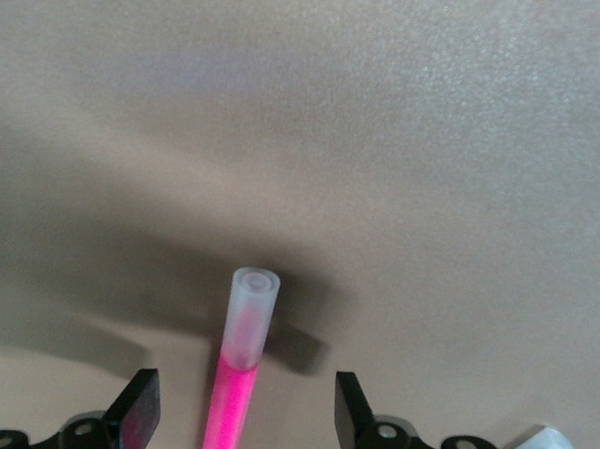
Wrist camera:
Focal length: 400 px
Estimate how far the pink marker at pixel (232, 410) sits to the left or right of the gripper tips. [inches] left 0.2 inches
